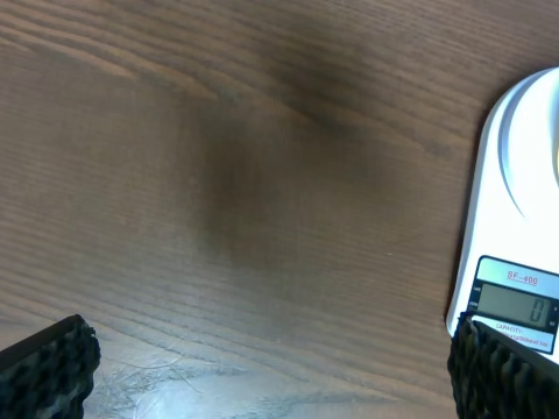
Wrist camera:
Prompt: How far away does point (515, 339) sit from the point where this was shot?
A. 24 inches
B. 16 inches
C. 7 inches
D. 10 inches
Response: D

Prompt: If I'm looking through this camera, how far away is point (396, 291)?
A. 11 inches
B. 6 inches
C. 4 inches
Response: A

Prompt: Need depth of point (80, 35) from the camera.
A. 40 inches
B. 11 inches
C. 21 inches
Response: B

Prompt: Distance of point (43, 242) from camera < 6 inches?
A. Yes
B. No
Response: B

Prompt: Find the depth of point (512, 306).
A. 5 inches
B. 10 inches
Response: B

Prompt: Camera-to-point (316, 313) range?
A. 10 inches
B. 20 inches
C. 38 inches
D. 73 inches
Response: A

Prompt: Need depth of point (296, 18) from the camera.
A. 24 inches
B. 6 inches
C. 12 inches
D. 49 inches
Response: C

